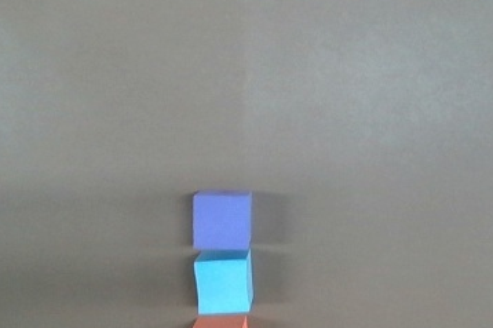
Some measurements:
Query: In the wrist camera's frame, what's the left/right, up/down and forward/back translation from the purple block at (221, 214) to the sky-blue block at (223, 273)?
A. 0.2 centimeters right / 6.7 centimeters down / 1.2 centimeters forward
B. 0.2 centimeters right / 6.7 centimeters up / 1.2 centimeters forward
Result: A
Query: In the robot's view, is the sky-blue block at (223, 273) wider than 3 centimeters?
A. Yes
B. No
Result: A
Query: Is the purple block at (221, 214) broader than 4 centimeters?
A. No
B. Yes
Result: B
